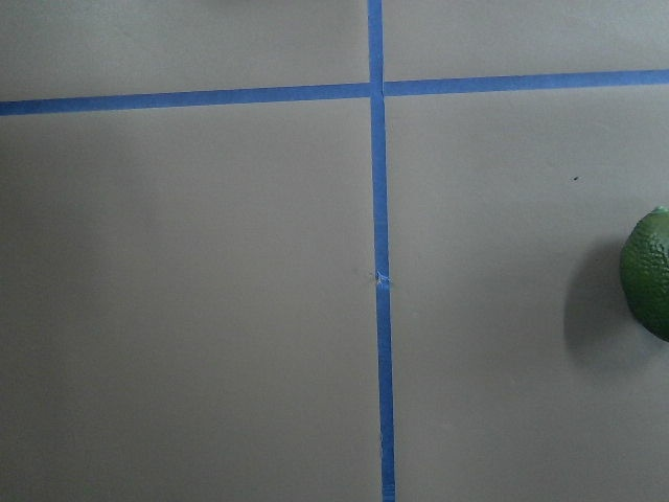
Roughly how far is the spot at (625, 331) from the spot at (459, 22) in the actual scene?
244 mm.

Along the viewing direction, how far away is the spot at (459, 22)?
330 mm.

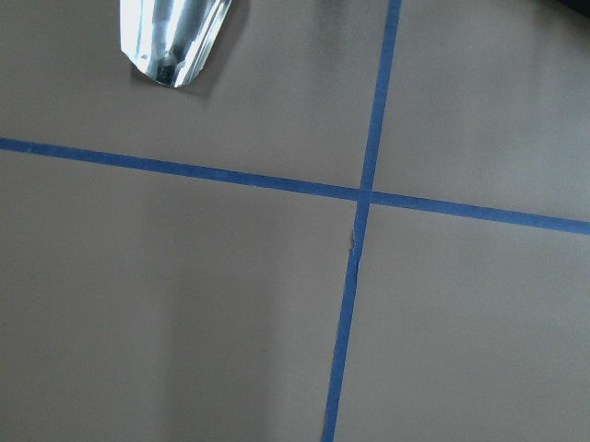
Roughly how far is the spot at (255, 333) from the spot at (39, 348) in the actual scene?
187 mm.

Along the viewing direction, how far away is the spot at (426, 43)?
348 mm.

